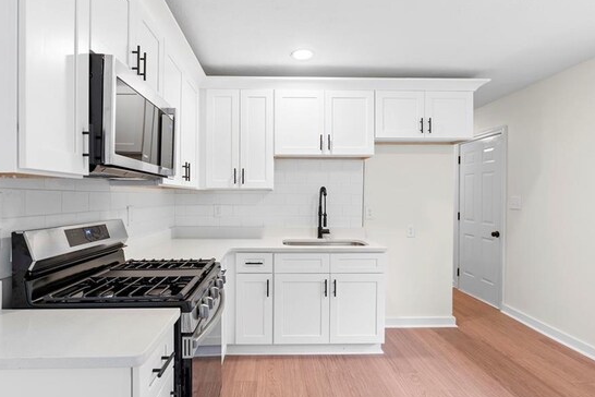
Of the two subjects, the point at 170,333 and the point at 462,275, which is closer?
the point at 170,333

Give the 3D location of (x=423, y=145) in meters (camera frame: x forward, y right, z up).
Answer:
(3.68, 1.27, 0.54)

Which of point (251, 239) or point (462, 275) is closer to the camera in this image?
point (251, 239)

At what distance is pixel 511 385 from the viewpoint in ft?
8.32

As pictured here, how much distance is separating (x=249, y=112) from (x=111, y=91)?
2064mm

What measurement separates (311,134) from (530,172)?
2.36 metres

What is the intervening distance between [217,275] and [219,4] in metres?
1.62

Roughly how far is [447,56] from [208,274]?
8.38 ft

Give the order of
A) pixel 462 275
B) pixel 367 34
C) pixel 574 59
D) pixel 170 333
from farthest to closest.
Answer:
1. pixel 462 275
2. pixel 574 59
3. pixel 367 34
4. pixel 170 333

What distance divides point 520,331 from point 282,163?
2.86 m

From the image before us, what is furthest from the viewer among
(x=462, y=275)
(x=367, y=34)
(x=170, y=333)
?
(x=462, y=275)

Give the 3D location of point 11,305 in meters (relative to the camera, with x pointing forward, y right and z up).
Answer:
(1.28, -1.07, -0.40)

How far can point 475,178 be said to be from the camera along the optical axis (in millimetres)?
4688

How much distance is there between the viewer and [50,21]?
1.00 meters

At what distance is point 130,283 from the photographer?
1.60m

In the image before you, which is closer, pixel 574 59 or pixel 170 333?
pixel 170 333

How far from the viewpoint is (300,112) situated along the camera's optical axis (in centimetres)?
324

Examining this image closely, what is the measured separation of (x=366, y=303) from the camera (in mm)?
2927

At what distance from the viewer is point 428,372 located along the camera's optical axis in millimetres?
2690

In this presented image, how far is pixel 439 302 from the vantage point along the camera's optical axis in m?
3.68

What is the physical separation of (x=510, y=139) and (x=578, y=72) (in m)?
0.96

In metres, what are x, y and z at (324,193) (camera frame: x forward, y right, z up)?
(3.47, 0.25, 0.05)

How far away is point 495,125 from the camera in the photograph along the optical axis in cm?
437
